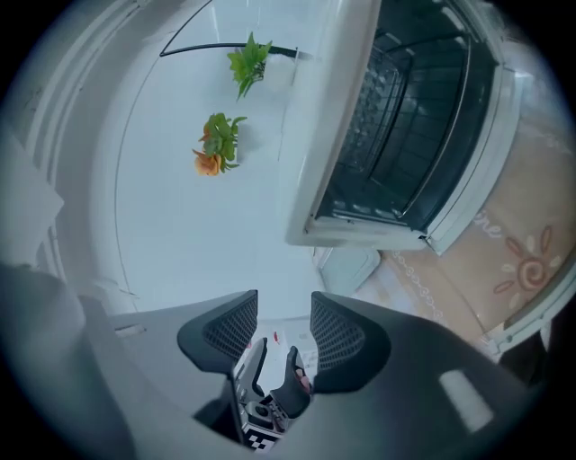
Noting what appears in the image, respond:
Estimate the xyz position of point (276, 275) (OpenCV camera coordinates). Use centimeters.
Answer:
(-7.4, 32.1, 85.0)

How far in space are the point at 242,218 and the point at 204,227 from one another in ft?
0.728

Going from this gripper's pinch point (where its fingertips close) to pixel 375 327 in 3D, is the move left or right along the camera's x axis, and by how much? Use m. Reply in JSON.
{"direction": "right", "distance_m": 0.049}

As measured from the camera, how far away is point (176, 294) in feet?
2.323

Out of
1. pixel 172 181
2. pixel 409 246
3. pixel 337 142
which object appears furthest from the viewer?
pixel 172 181

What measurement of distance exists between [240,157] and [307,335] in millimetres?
1106

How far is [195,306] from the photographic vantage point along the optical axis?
6.7 centimetres

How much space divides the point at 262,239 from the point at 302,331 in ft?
2.443

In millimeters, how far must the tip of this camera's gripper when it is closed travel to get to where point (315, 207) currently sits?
74

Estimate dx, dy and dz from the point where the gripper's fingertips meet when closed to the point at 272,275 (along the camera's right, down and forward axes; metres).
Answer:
(-0.095, 0.266, 0.737)

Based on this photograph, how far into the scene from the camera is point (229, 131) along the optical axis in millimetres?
173

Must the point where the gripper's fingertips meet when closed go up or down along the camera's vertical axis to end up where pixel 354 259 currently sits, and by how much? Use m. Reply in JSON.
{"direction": "down", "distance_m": 0.052}

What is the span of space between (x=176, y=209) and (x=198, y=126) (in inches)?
18.94

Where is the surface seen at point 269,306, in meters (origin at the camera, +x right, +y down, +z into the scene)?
(-0.133, 0.581, 0.889)

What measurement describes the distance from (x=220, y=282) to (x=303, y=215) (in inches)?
34.40

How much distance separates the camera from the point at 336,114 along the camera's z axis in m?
0.061

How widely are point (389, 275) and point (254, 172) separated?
28.54 inches

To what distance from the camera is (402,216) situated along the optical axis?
176mm

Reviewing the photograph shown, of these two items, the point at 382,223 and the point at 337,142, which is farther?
the point at 382,223

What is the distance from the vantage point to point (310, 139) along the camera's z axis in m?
0.071

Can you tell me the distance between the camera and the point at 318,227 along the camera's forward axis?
124 millimetres

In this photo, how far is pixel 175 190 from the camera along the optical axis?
61.1 cm

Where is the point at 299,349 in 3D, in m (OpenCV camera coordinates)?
(0.072, 0.799, 0.703)

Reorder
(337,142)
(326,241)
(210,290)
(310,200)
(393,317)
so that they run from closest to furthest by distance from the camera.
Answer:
(393,317), (337,142), (310,200), (326,241), (210,290)

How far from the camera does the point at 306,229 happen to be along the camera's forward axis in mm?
121

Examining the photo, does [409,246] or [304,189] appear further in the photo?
[409,246]
